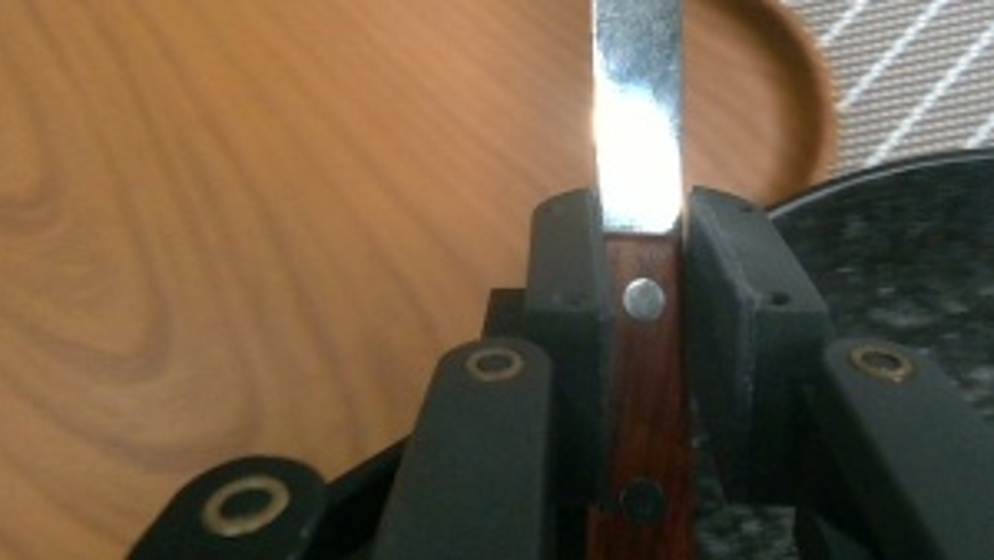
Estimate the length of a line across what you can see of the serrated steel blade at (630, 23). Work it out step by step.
True size ≈ 1.2 cm
Edge pixels: (594, 23), (680, 23)
Apparent size = 680 - 594 = 86 px
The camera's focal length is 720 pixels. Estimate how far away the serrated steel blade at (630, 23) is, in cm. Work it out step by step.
Distance = focal length * true size / apparent size = 720 * 1.2 / 86 = 10.0 cm
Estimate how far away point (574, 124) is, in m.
0.157
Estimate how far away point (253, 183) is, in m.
0.160
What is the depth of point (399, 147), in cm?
15.9
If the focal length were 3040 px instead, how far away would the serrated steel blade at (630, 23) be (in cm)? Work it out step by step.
Distance = focal length * true size / apparent size = 3040 * 1.2 / 86 = 42.4 cm
